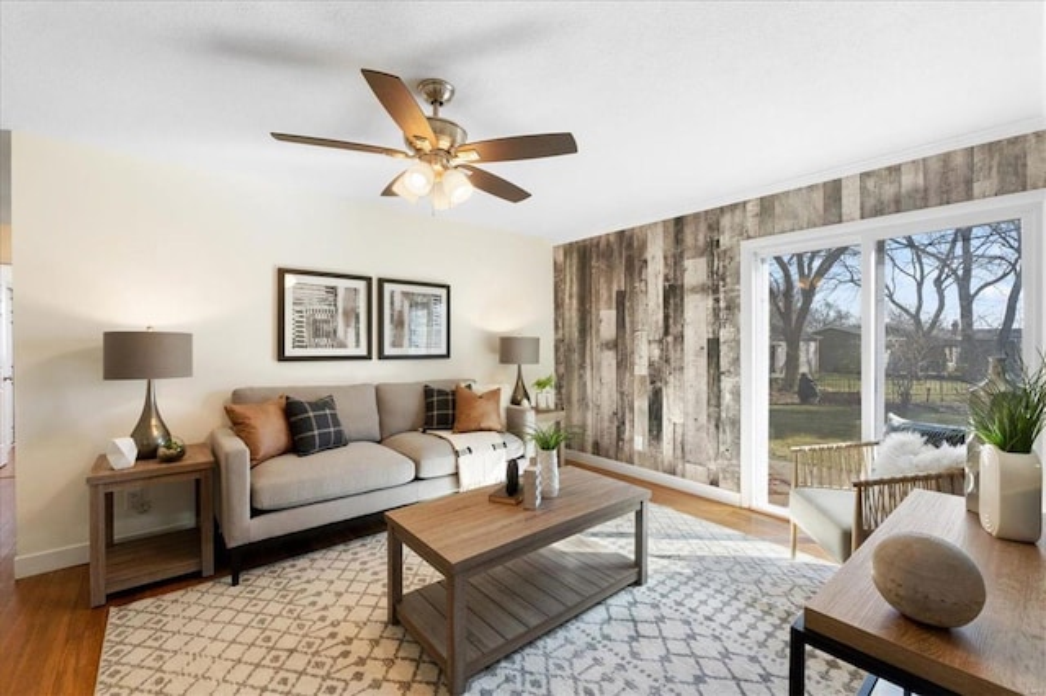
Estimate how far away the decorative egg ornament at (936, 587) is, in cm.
84.8
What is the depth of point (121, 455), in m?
2.34
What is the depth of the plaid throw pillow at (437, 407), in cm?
374.6
